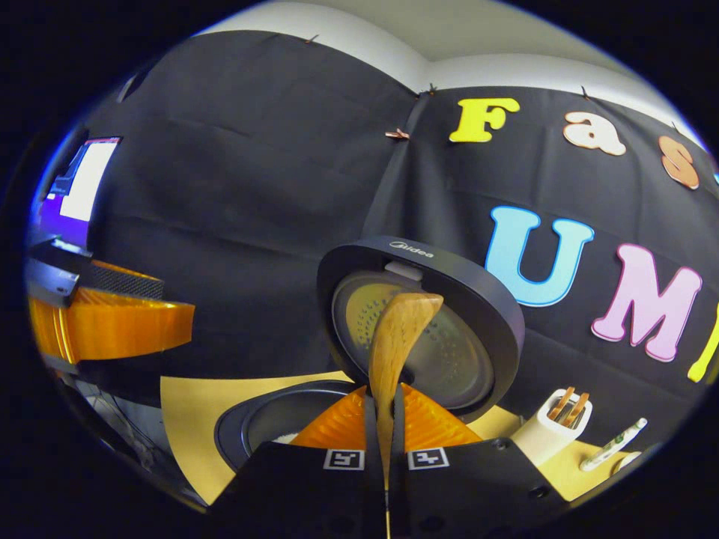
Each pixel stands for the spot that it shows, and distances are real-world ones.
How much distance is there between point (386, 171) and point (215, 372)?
4.287 ft

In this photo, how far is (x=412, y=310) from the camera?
106 mm

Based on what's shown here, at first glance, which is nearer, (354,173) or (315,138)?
(315,138)

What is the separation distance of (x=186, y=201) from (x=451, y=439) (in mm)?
999

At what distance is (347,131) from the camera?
2.916 feet

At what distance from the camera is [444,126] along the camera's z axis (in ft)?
2.62

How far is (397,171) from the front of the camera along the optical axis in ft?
3.02

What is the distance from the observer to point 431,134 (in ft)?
2.74

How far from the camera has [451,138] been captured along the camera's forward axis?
0.77 metres

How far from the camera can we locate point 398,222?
2.957 feet

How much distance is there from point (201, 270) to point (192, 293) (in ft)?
0.39

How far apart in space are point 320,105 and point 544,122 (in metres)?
0.89

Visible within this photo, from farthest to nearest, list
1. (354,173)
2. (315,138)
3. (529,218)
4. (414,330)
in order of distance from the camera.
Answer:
(354,173) → (315,138) → (529,218) → (414,330)

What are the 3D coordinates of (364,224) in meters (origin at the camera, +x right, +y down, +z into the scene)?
(0.019, -0.216, 1.018)

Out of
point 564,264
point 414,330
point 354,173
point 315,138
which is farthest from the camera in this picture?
point 354,173

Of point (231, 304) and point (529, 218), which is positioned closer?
point (529, 218)

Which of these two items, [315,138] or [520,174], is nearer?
[520,174]

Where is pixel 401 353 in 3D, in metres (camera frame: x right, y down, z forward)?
(0.020, 0.046, 0.109)

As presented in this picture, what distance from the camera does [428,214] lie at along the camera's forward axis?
821mm

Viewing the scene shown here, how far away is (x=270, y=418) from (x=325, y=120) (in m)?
1.13

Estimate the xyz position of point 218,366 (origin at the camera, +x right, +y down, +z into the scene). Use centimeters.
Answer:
(-68.1, 50.5, 91.0)

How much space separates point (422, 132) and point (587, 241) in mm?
812

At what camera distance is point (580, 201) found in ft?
1.53
